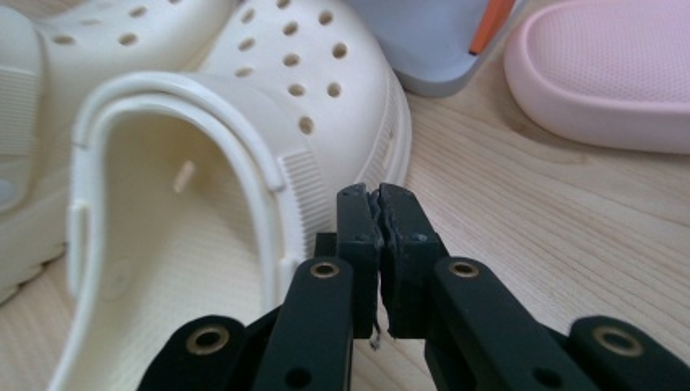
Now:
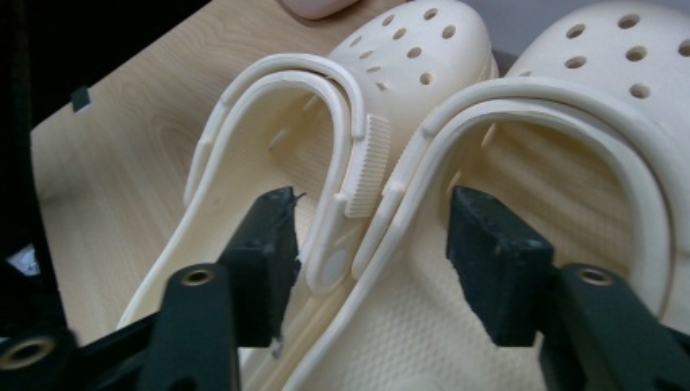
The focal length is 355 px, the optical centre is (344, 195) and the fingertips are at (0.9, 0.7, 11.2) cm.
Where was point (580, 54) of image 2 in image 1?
[250, 36]
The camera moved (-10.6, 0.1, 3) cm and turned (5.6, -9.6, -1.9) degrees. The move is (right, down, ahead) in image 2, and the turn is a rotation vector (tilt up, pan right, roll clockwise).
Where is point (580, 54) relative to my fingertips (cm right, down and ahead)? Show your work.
Same point in image 1: (250, 36)
Lens distortion: small
Without the rotation = (250, 36) rotated by (-5.6, 9.6, 1.9) degrees = (318, 78)
Parallax in x = 318 - 580 = -262 px
Pixels from centre = 318 - 344 = -26 px
Depth = (focal length * move right - pixels from centre * move ahead) / parallax = (355 * (-10.6) - (-26) * 3) / (-262) = (-3763 - (-78)) / (-262) = -3685 / (-262) = 14.1 cm
Right of the camera = (x - centre x) * depth / focal length = (580 - 344) * 14.1 / 355 = 9.4 cm
Down from the camera = (y - centre y) * depth / focal length = (54 - 195) * 14.1 / 355 = -5.6 cm
Offset = (right, down, depth) - fingertips = (9.4, -5.6, 14.1) - (0.9, 0.7, 11.2) = (8.5, -6.3, 2.9) cm
Between the fingers? no
